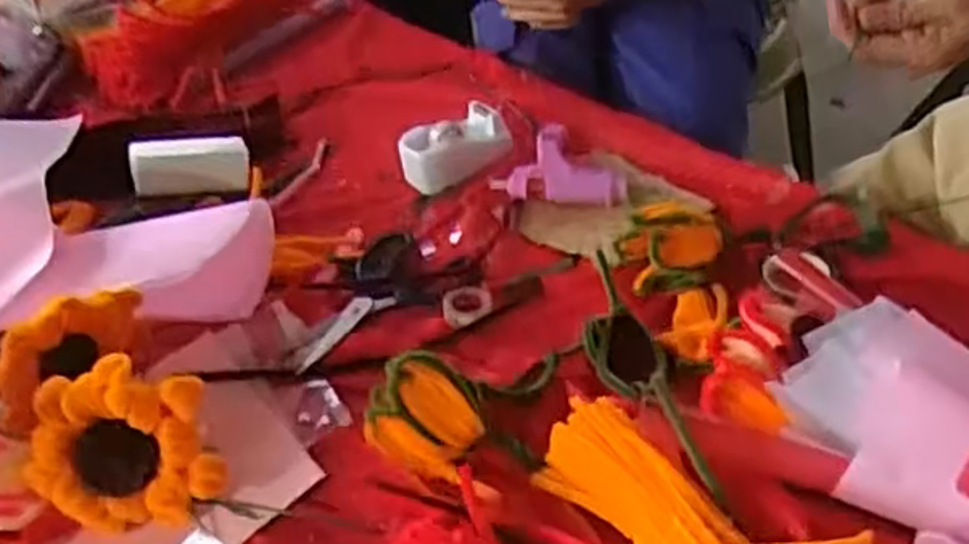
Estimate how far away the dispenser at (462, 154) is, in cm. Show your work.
Edges: (402, 172), (505, 122)
Physical size ≈ 10.5 cm
Size in the image = √((505 − 402)² + (172 − 122)²) = 114 px
Focal length ≈ 1040 px
Distance = focal length × physical size / size in the image = 1040 × 10.5 / 114 = 95.8 cm
